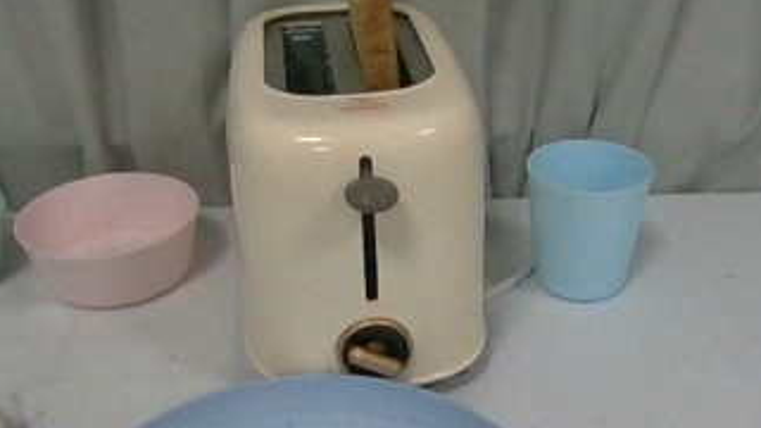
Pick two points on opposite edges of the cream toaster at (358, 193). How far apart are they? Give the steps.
Actual span ~ 12.6 cm
Endpoints: (231, 193), (483, 193)
Apparent span = 483 - 231 = 252 px
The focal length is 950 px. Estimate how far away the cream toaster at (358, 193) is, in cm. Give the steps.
Distance = focal length * actual span / apparent span = 950 * 12.6 / 252 = 47.5 cm
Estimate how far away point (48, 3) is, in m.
0.602
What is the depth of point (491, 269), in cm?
63.8
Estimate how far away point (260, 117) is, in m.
0.460
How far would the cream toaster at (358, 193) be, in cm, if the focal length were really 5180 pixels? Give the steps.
Distance = focal length * actual span / apparent span = 5180 * 12.6 / 252 = 259.0 cm
